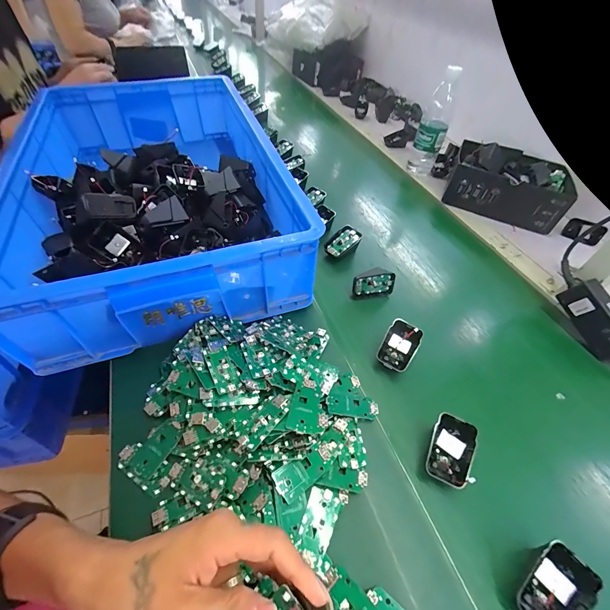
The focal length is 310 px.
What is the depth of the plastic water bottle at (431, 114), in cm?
74.6
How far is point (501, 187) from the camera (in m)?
0.67
